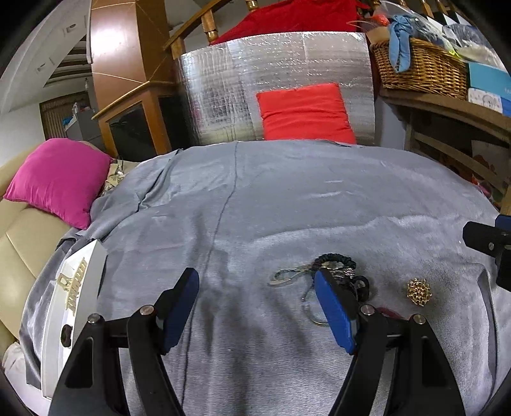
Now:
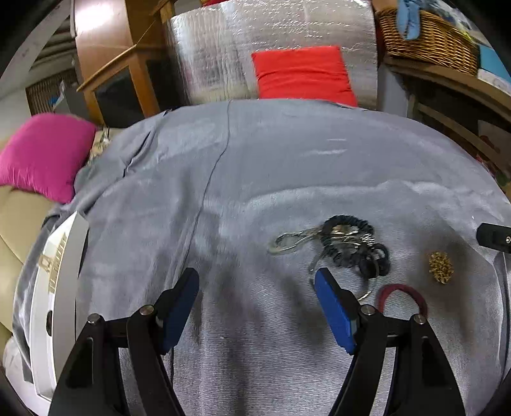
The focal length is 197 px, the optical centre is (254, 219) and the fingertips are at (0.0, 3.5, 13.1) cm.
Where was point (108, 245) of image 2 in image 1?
[128, 273]
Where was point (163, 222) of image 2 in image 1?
[179, 257]
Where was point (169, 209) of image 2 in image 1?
[184, 246]
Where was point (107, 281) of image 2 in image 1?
[127, 304]
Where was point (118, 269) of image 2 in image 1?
[137, 295]
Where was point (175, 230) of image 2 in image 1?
[190, 265]
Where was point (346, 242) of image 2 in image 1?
[333, 275]
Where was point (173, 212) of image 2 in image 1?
[188, 249]
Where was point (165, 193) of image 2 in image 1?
[180, 231]
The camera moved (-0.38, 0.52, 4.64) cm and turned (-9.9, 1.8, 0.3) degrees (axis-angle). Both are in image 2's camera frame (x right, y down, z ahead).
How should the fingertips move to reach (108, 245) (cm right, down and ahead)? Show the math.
Same point in image 1: (128, 273)
Lens distortion: too large to triangulate
Depth ≈ 24.5 cm
Right of the camera ≈ -22.9 cm
Down from the camera ≈ 4.2 cm
Offset = (right, down, depth) - fingertips = (-22.9, 4.2, 24.5) - (0.0, 3.5, 13.1) = (-22.9, 0.7, 11.4) cm
Between the fingers? no
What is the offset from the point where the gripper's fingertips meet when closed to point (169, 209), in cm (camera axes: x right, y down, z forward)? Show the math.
Same point in image 1: (184, 246)
Lens distortion: small
Without the rotation = (184, 246) rotated by (9.9, -1.8, -0.3) degrees = (178, 212)
Parallax in x = 178 - 169 = 9 px, too small to triangulate
Depth ≈ 27.5 cm
Right of the camera ≈ -12.8 cm
Down from the camera ≈ -1.5 cm
Offset = (right, down, depth) - fingertips = (-12.8, -1.5, 27.5) - (0.0, 3.5, 13.1) = (-12.8, -5.0, 14.4) cm
Between the fingers? no
